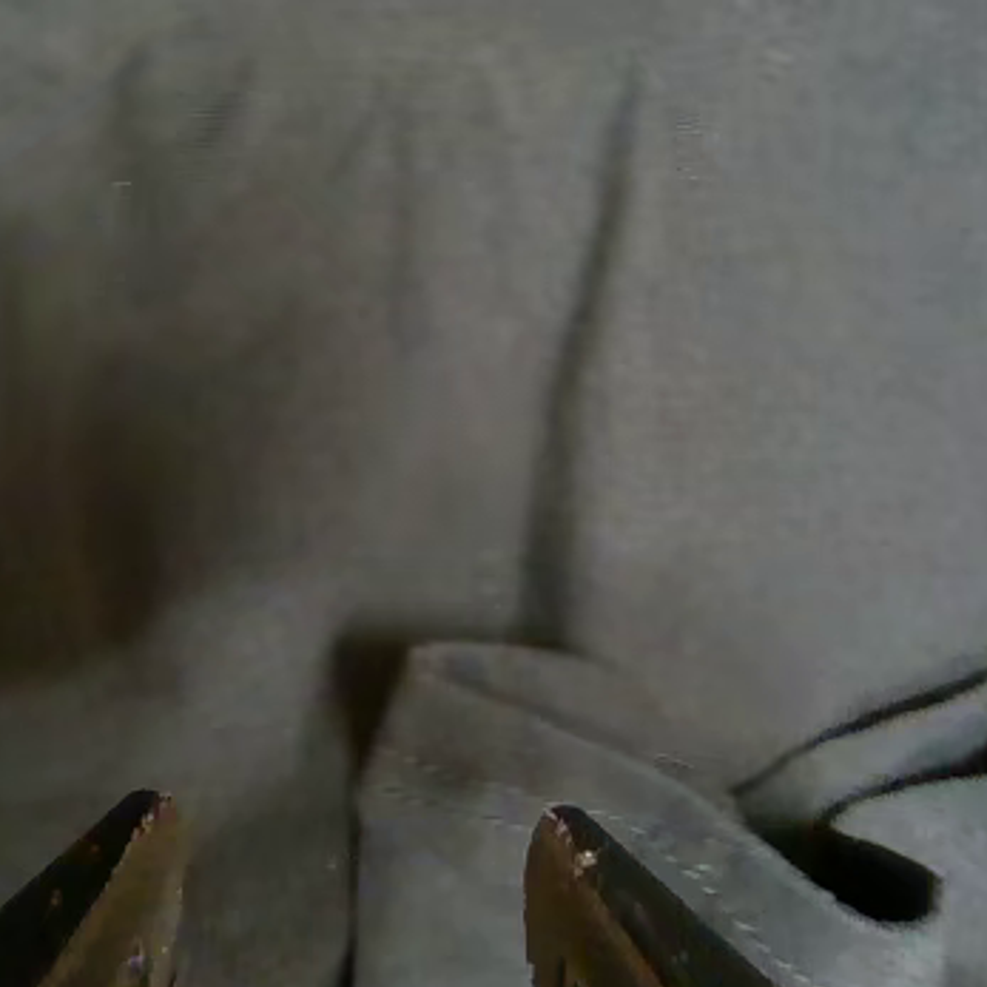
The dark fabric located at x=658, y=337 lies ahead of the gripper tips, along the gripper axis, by 76 millimeters.
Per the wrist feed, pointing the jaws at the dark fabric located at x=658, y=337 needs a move up.
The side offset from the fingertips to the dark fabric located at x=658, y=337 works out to 48 millimeters right.
